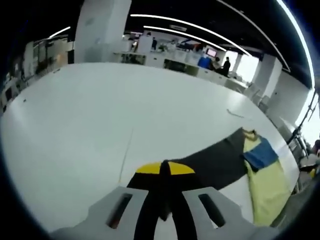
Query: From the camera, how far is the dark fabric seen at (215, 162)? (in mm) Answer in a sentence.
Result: The camera is separated from the dark fabric seen at (215, 162) by 233 mm.
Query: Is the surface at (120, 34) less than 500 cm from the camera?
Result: Yep.
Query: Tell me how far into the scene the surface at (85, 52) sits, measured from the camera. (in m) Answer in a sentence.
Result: In this image, the depth of the surface at (85, 52) is roughly 1.567 m.
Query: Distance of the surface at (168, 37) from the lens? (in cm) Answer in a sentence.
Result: The distance between the lens and the surface at (168, 37) is 526.0 cm.
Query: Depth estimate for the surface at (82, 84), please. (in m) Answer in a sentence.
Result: The surface at (82, 84) appears at a camera distance of 0.416 m.
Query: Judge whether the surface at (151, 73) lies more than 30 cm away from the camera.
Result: Yep.
